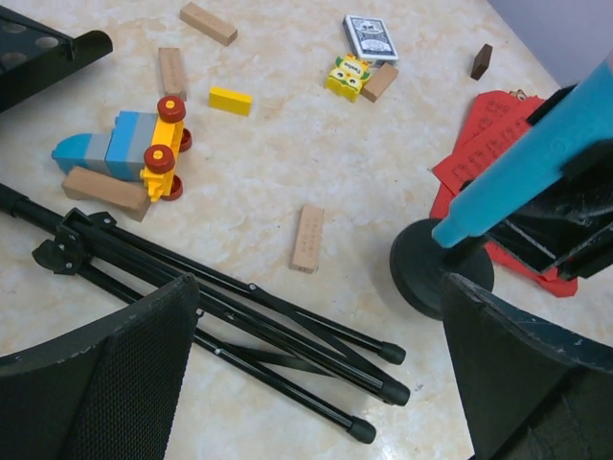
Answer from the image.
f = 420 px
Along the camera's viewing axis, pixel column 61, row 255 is 35.3 centimetres out.
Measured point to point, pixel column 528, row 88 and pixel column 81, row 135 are 68.3 centimetres apart.
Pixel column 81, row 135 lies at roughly 41.0 centimetres from the camera.
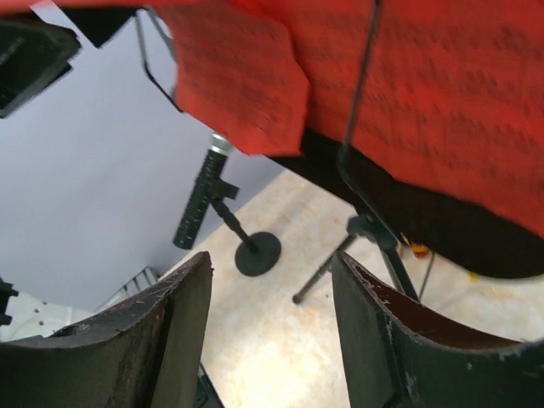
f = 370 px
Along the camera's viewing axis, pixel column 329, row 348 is 62.1 centimetres out.
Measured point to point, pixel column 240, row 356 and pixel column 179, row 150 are 46.5 centimetres apart.
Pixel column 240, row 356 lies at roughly 68.1 centimetres from the camera.
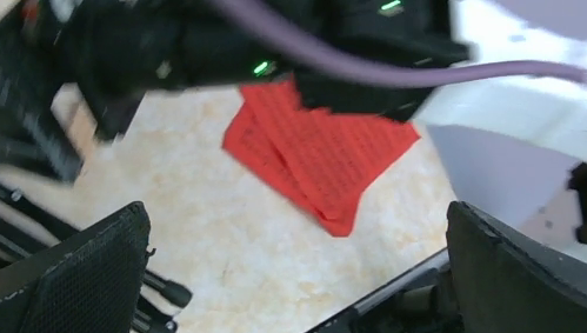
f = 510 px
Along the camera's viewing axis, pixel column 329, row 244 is 64.4 centimetres out.
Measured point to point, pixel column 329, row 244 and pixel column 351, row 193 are 8.4 centimetres apart.
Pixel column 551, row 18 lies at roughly 75.9 centimetres from the camera.
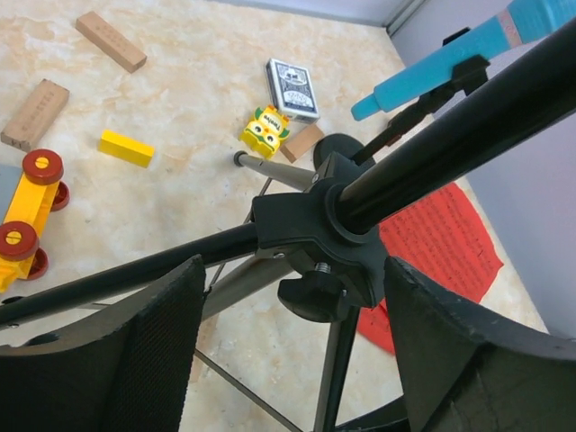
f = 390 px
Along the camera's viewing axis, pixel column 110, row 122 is 41.3 centimetres out.
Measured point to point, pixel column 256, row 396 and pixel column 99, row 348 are 33.5 centimetres apart.
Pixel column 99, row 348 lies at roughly 7.0 centimetres from the camera.
